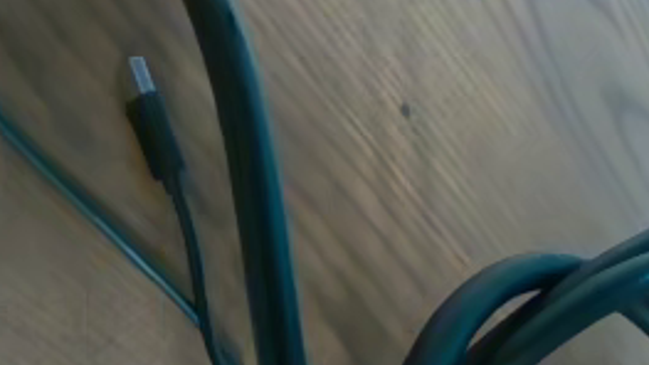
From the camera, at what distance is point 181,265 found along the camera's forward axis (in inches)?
11.14

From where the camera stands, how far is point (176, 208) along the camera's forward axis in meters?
0.283

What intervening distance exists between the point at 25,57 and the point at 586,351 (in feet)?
1.094

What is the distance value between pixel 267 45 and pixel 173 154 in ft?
0.213

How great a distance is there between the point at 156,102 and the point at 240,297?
3.02 inches

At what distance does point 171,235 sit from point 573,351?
0.845ft

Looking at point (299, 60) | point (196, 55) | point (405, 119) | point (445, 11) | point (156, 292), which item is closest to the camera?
point (156, 292)

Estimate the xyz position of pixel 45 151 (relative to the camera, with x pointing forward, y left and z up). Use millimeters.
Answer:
(256, 88, 9)

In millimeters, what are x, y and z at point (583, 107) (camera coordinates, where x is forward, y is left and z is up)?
(463, -148, 42)

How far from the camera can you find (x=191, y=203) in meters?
0.288

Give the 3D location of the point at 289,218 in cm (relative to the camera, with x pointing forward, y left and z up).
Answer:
(31.6, 1.4, -1.5)

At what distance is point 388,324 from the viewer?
345 millimetres

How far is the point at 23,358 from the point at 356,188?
6.04 inches

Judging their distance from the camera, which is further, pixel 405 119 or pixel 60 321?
pixel 405 119

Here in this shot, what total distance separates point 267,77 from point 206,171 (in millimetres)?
48

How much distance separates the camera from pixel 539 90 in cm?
43.6

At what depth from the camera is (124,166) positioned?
0.896 feet

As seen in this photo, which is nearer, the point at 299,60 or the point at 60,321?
the point at 60,321

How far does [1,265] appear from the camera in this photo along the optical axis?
0.796 feet

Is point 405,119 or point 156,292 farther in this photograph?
point 405,119

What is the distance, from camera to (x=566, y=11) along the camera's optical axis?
1.512ft

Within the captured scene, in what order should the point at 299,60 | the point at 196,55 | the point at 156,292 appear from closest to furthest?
the point at 156,292 < the point at 196,55 < the point at 299,60

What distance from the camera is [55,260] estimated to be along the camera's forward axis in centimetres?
25.4
